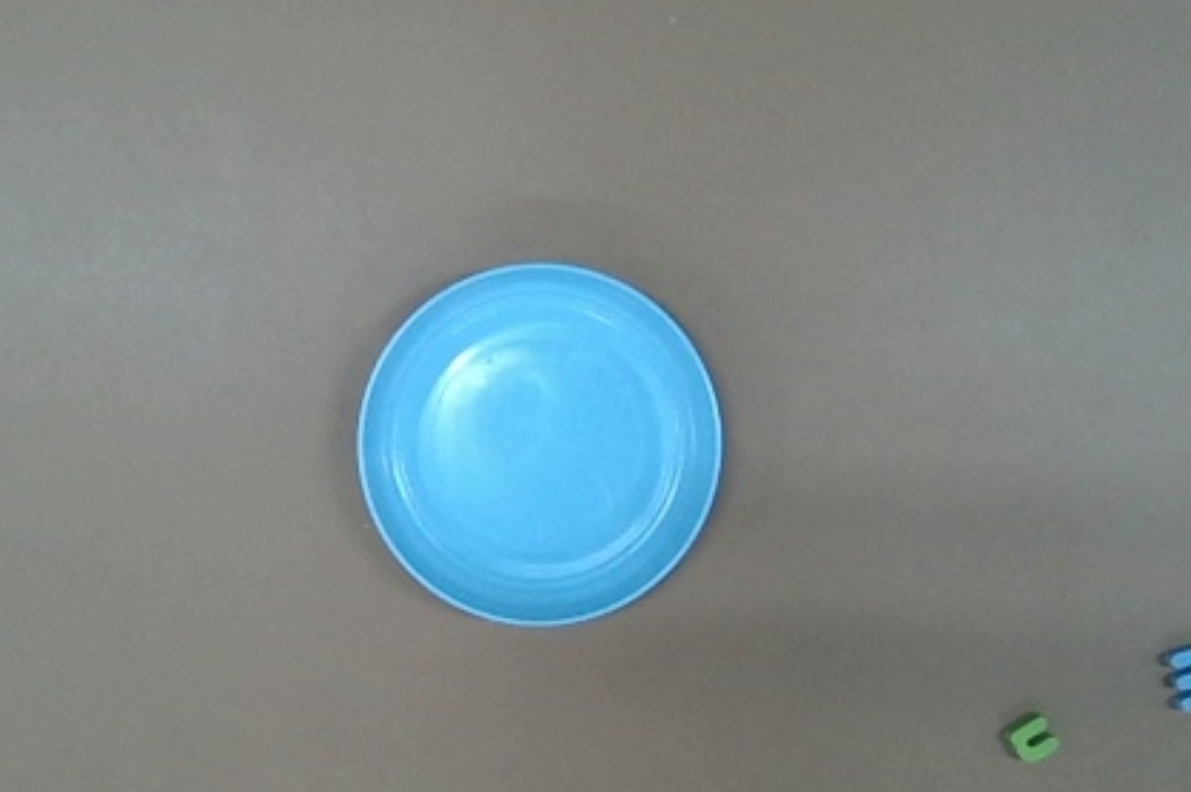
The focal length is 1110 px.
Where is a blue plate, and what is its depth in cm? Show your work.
Position in the image: (539, 414)
Endpoints: (360, 445), (722, 445)
Apparent size = 722 − 360 = 362 px
Actual size ≈ 19.9 cm
Depth = focal length × actual size / apparent size = 1110 × 19.9 / 362 = 61.0 cm
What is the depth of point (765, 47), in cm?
61.5
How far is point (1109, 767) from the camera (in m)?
0.657
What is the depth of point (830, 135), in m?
0.620
